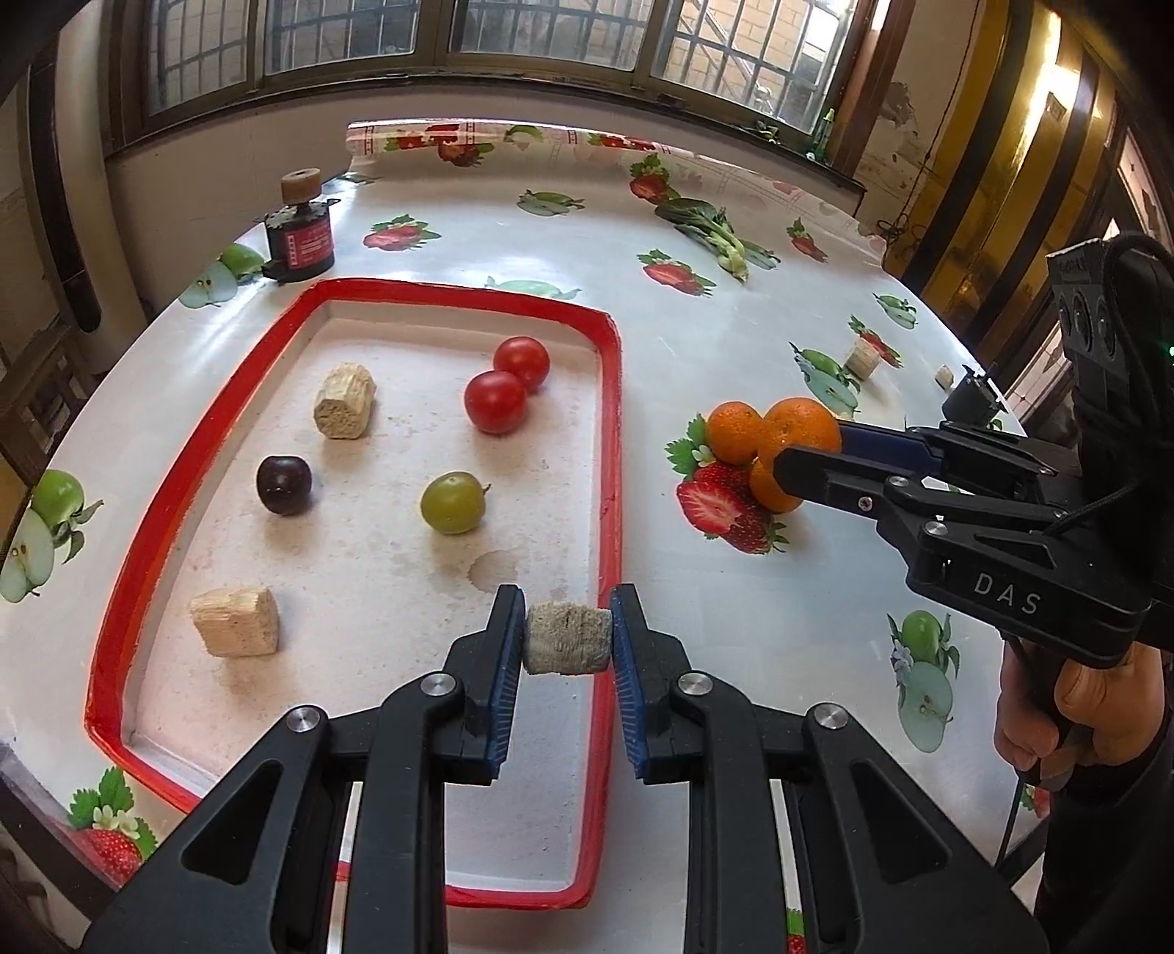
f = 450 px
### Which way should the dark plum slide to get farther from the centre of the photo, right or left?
Left.

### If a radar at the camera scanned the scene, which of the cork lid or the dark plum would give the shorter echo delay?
The dark plum.

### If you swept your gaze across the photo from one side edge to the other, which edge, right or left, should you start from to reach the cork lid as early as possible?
Left.

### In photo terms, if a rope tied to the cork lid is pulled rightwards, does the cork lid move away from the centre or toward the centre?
Toward the centre.

